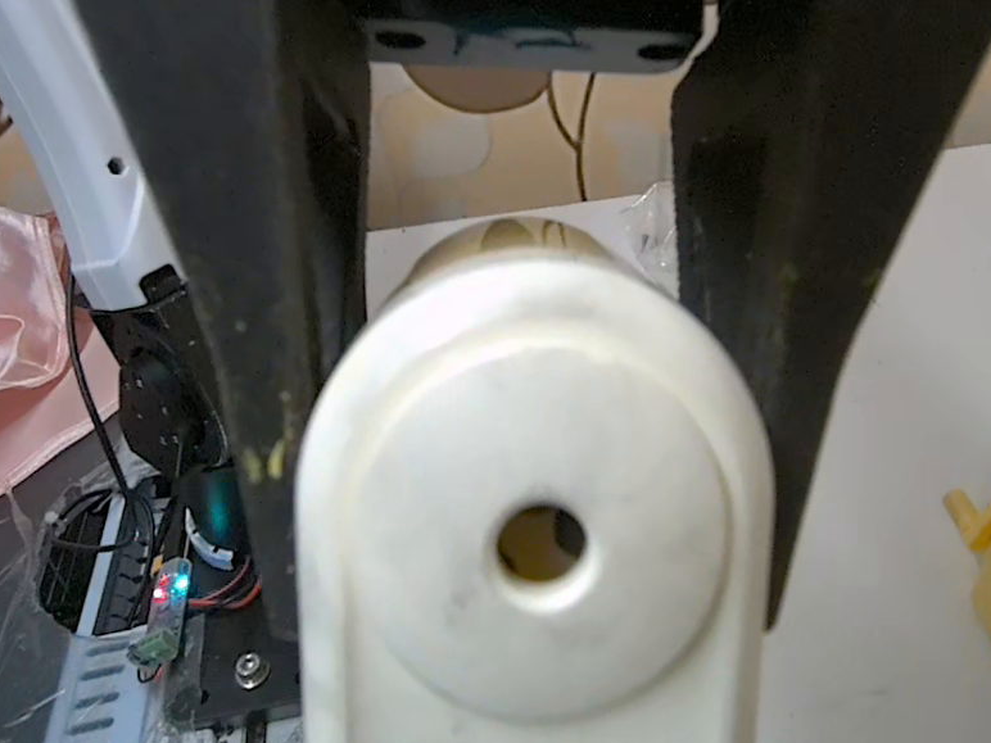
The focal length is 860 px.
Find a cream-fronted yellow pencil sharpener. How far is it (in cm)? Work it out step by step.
Location: (538, 469)
Endpoints: (301, 645), (762, 630)
Apparent size = √((762 - 301)² + (645 - 630)²) = 461 px
Physical size ≈ 4.5 cm
Depth = focal length × physical size / apparent size = 860 × 4.5 / 461 = 8.4 cm
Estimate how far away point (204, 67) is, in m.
0.079
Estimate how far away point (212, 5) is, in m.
0.077
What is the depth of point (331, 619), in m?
0.082
